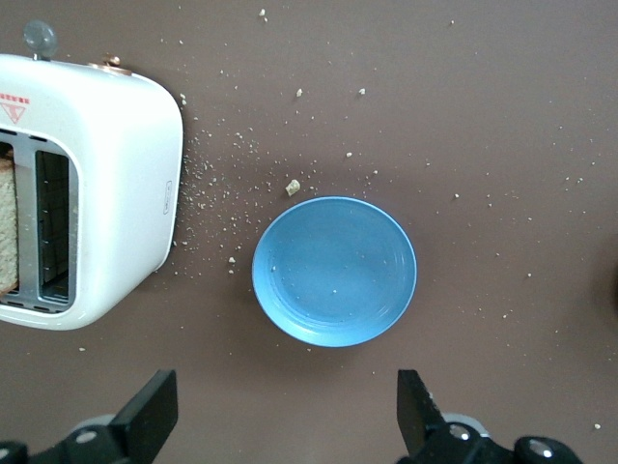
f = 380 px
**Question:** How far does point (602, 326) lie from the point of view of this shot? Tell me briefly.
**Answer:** Roughly 49.1 centimetres from the viewpoint.

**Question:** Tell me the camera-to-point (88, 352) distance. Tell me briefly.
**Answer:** Looks like 52.2 centimetres.

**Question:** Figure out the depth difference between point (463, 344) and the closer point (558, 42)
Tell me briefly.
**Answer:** Around 12.0 centimetres, I think.

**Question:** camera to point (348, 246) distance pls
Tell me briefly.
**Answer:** 45.4 centimetres, roughly.

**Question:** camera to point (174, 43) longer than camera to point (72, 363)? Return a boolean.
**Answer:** False

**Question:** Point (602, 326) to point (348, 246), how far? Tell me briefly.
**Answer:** Roughly 35.8 centimetres in a straight line.

